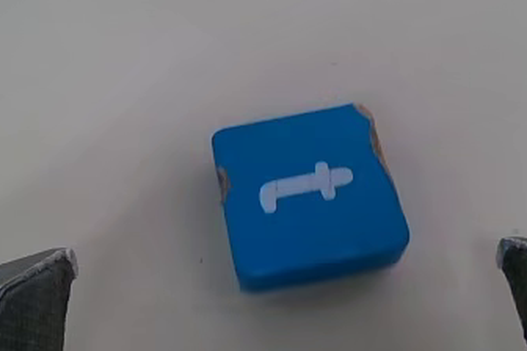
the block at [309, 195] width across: 1.2 inches
